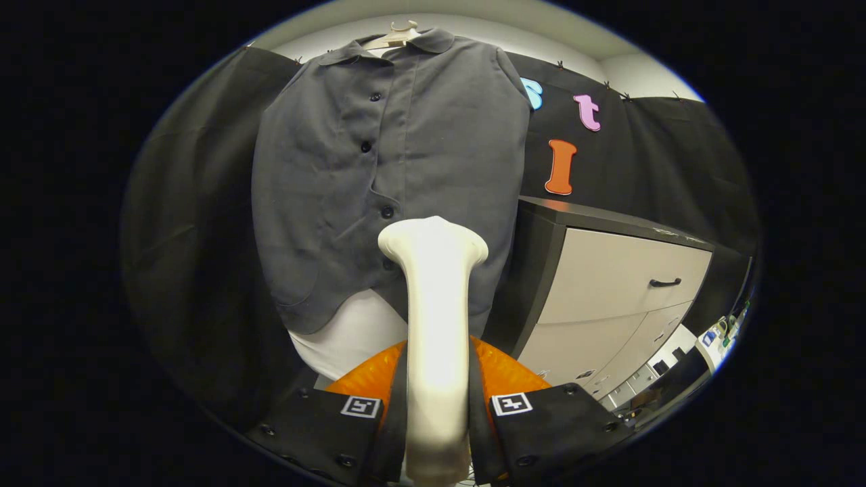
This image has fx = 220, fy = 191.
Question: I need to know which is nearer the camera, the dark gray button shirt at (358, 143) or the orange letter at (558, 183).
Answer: dark gray button shirt

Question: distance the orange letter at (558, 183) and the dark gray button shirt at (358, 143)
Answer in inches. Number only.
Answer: 40.1

